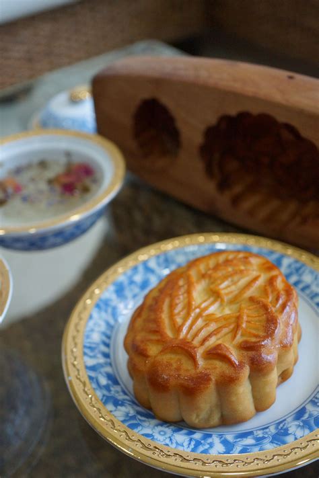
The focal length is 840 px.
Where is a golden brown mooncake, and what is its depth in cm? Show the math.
Pixel: (215, 340)
Endpoints: (149, 407), (279, 270)
Size in pixels = √((279 − 149)² + (407 − 270)²) = 189 px
Physical size ≈ 7.8 cm
Distance from the camera = focal length × physical size / size in pixels = 840 × 7.8 / 189 = 34.7 cm
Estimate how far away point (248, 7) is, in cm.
50.1
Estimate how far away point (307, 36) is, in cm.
47.0
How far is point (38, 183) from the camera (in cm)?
46.6
